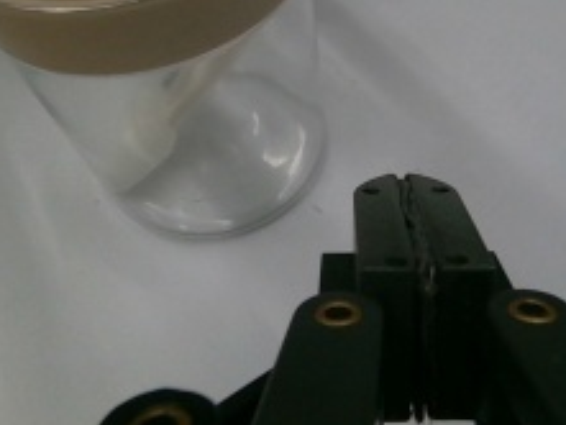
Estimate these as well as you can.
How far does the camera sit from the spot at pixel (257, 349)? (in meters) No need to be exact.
About 0.16 m
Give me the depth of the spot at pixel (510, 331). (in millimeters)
About 64 mm
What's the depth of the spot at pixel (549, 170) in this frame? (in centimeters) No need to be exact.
About 18 cm
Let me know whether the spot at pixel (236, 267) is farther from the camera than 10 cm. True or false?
True
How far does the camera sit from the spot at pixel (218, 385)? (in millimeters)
About 159 mm
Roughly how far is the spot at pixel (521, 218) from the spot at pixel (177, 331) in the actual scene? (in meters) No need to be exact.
About 0.11 m
